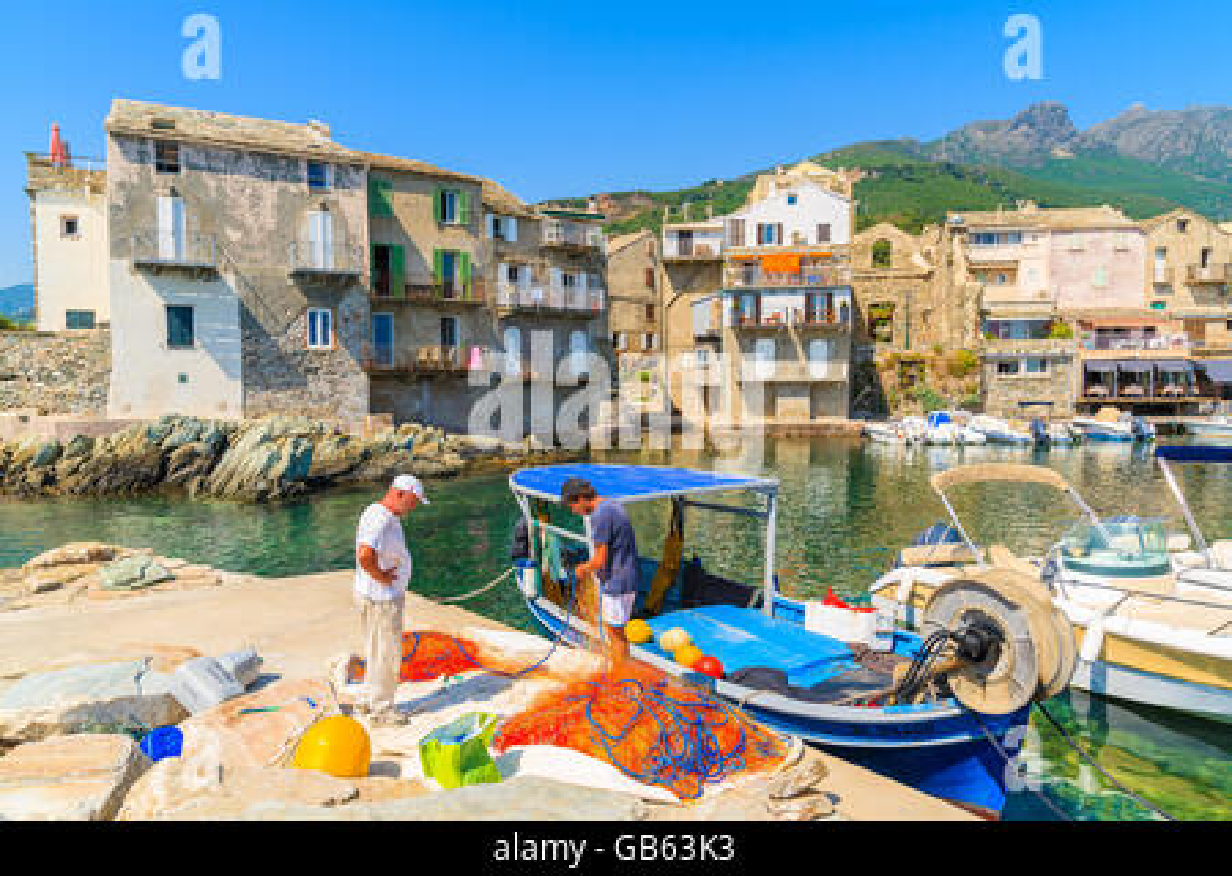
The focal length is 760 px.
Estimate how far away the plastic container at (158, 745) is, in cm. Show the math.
Edge pixels: (140, 748), (184, 736)
True size: about 35.0 cm
Size in the image = sqrt((184 - 140)^2 + (748 - 736)^2) = 46 px
Distance = focal length * true size / size in the image = 760 * 35.0 / 46 = 578.3 cm
